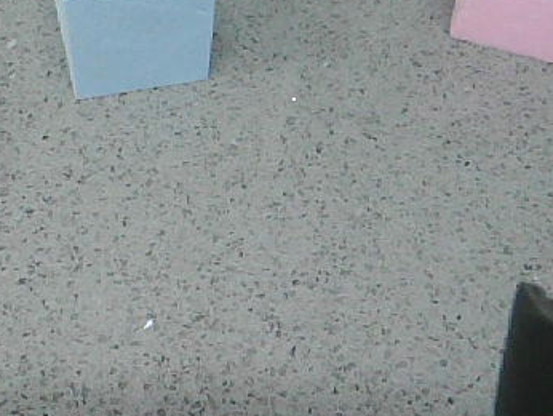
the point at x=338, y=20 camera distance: 0.374m
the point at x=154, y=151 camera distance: 0.324m
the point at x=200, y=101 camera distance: 0.340m
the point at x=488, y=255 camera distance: 0.321m
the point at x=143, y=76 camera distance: 0.330m
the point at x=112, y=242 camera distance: 0.301m
